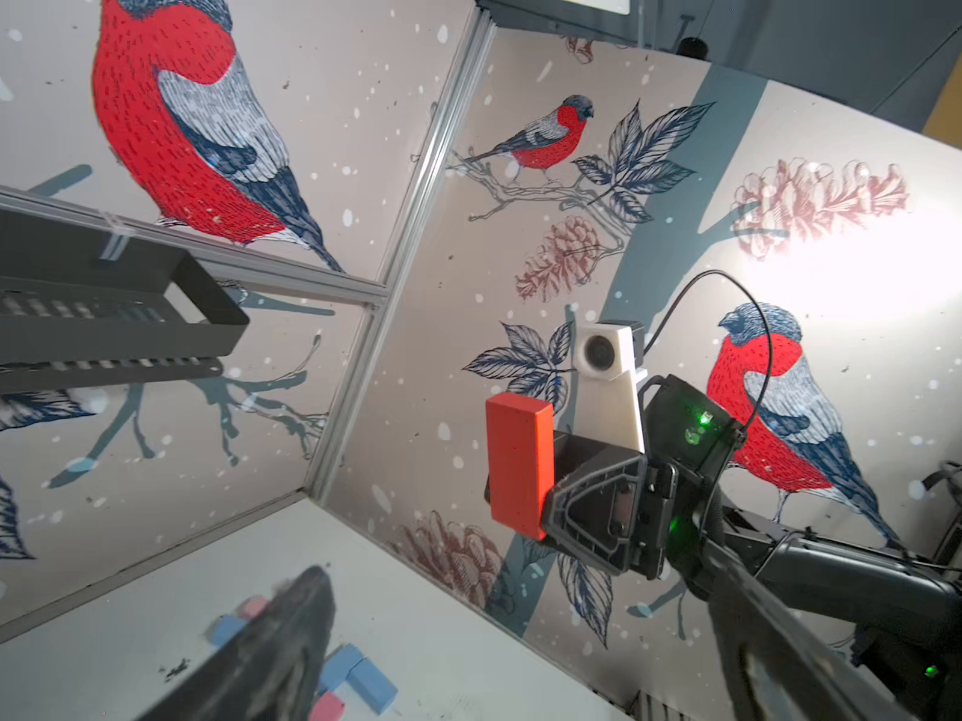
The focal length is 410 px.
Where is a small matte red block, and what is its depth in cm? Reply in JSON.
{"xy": [519, 419], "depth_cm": 18.4}
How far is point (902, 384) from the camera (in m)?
0.599
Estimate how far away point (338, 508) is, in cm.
87.6
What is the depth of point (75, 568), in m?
0.496
